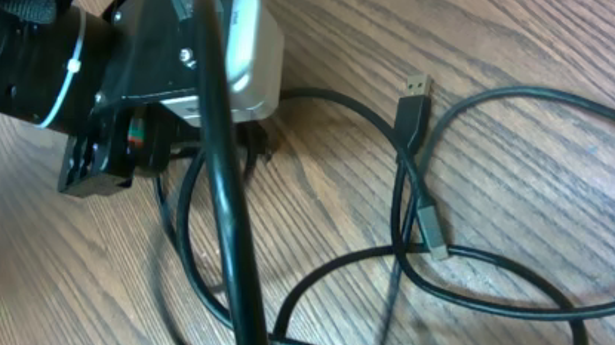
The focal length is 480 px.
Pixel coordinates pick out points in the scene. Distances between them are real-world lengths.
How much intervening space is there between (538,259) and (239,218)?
0.617 ft

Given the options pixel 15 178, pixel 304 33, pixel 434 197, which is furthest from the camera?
pixel 15 178

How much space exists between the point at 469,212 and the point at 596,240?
0.05 m

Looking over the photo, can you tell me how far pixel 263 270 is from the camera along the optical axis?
28.2cm

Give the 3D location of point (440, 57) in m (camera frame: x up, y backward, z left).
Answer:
(0.060, -0.262, -0.069)

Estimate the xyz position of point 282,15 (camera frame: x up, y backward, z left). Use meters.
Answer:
(0.099, -0.312, 0.017)

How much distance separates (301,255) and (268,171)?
5.6 centimetres

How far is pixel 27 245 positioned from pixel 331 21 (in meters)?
0.30

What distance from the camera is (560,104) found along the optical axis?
233 millimetres

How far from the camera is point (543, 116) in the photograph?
235 millimetres

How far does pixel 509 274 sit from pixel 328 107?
0.431 feet

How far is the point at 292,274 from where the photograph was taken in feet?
0.90

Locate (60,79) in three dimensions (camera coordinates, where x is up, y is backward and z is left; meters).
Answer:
(0.039, -0.194, 0.102)

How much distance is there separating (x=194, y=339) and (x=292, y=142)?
138 mm

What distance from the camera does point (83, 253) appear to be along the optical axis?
350 millimetres

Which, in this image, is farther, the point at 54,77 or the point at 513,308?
the point at 513,308

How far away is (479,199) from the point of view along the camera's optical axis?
239 mm

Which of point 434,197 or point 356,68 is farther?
point 356,68

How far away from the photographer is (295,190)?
0.928 feet

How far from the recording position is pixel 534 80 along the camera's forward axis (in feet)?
0.79

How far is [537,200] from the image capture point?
0.749 ft

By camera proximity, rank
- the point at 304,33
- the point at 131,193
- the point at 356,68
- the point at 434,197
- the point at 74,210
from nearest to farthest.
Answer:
the point at 434,197 < the point at 356,68 < the point at 304,33 < the point at 131,193 < the point at 74,210
